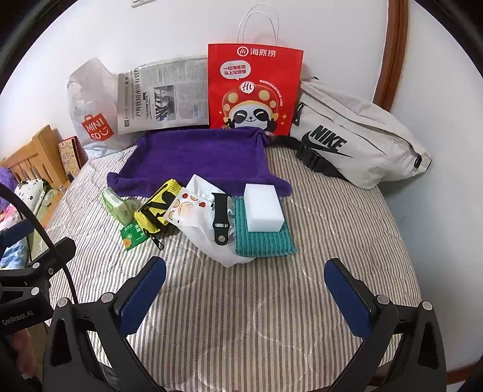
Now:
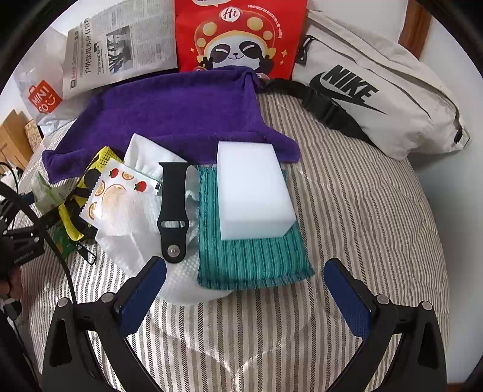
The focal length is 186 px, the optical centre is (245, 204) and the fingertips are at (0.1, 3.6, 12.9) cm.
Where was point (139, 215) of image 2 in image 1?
[202, 219]
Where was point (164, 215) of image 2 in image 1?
[216, 220]
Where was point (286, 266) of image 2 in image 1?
[281, 246]
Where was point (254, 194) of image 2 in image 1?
[265, 210]
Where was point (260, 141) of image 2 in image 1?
[267, 183]
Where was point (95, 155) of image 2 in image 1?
[163, 183]
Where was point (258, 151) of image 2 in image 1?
[266, 190]
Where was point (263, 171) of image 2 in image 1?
[269, 200]
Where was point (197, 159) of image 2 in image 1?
[230, 192]
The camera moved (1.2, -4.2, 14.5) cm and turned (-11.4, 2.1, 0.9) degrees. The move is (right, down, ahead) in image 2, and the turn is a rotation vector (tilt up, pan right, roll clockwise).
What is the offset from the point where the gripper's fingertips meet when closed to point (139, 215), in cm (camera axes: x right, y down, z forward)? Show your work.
In image 1: (202, 219)
Lens distortion: too large to triangulate
Estimated depth ≈ 14.0 cm
Right of the camera ≈ -9.0 cm
Down from the camera ≈ 0.9 cm
Offset = (right, down, depth) − fingertips = (-9.0, 0.9, 14.0) − (0.1, 3.6, 12.9) = (-9.1, -2.7, 1.1) cm
Is that point where the fingertips would close? no
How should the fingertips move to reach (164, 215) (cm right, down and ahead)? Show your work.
In image 1: (216, 220)
Lens distortion: too large to triangulate
Estimated depth ≈ 14.8 cm
Right of the camera ≈ -6.9 cm
Down from the camera ≈ 0.9 cm
Offset = (right, down, depth) − fingertips = (-6.9, 0.9, 14.8) − (0.1, 3.6, 12.9) = (-7.0, -2.7, 1.9) cm
Is that point where the fingertips would close? no
